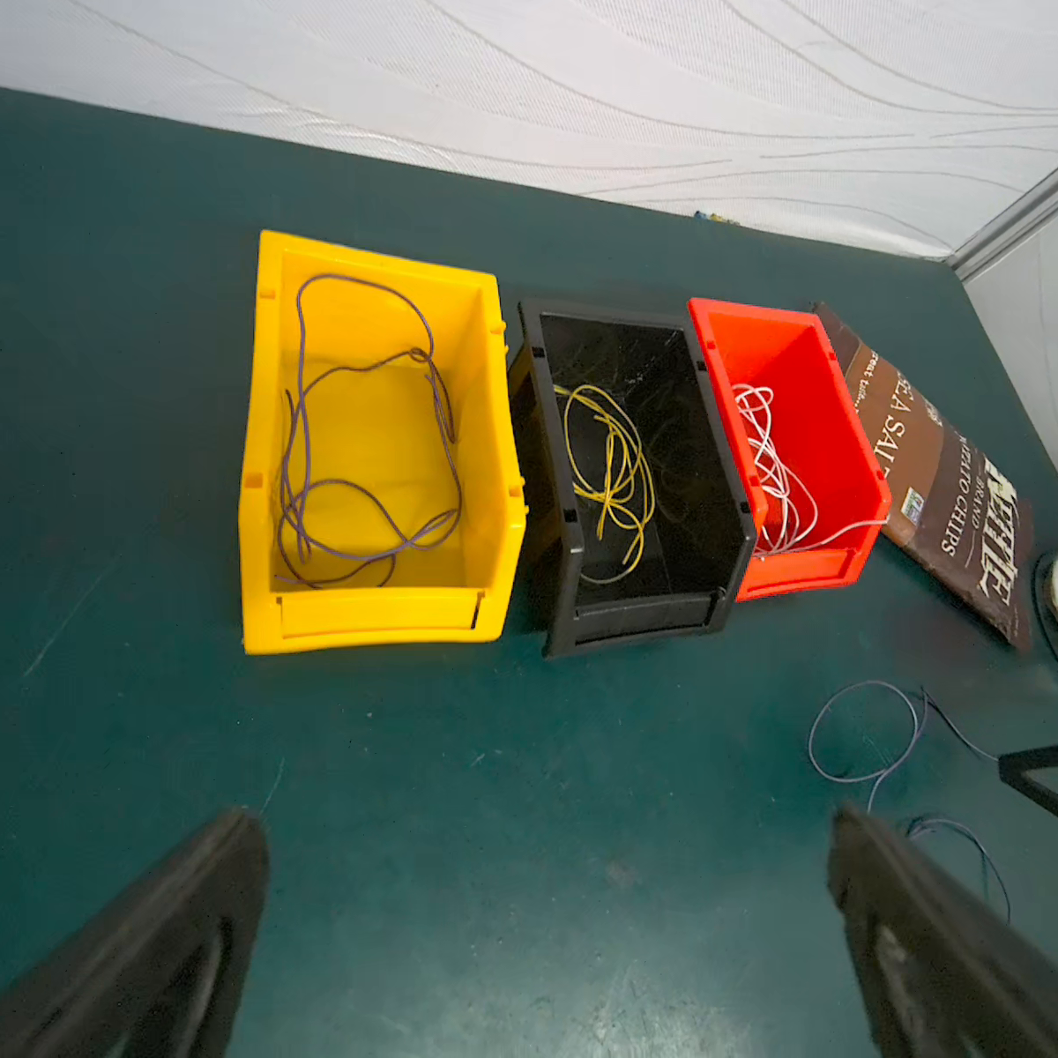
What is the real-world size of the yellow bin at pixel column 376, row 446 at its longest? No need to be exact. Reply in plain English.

At its longest, the yellow bin at pixel column 376, row 446 measures roughly 18 cm.

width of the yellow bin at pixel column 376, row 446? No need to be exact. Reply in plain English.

The true width of the yellow bin at pixel column 376, row 446 is 12 cm.

